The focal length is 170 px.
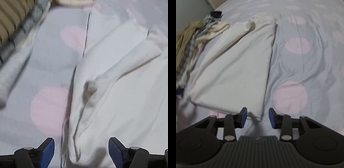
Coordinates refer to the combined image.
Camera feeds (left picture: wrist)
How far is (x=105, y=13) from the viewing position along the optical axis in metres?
0.394

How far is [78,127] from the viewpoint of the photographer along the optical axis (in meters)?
0.186

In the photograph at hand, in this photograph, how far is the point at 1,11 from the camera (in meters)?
0.156

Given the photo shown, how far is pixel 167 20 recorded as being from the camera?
0.624 m

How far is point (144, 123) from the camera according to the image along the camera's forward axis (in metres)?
0.243

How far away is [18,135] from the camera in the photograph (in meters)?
0.175

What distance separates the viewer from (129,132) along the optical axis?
0.222 metres

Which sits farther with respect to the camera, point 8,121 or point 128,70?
point 128,70

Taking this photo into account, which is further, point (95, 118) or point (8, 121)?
point (95, 118)

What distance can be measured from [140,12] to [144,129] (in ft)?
1.409

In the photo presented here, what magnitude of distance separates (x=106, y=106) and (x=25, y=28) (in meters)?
0.149

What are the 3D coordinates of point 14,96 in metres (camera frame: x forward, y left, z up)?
(0.195, 0.087, -0.014)

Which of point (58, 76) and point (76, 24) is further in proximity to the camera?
point (76, 24)

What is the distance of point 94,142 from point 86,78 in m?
0.090

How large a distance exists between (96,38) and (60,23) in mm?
75

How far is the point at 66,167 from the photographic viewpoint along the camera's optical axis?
17.8 centimetres

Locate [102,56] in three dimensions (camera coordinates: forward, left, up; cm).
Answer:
(27.1, -3.0, 4.6)
